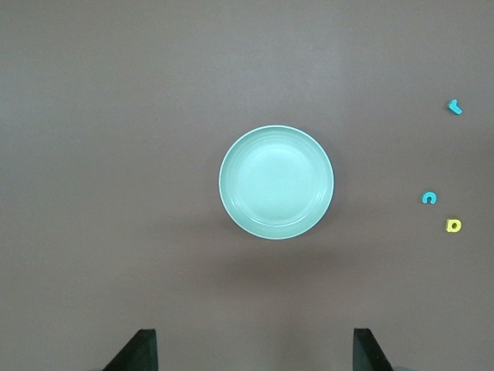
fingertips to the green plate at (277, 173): right 10 millimeters, up 88 millimeters, forward 428 millimeters
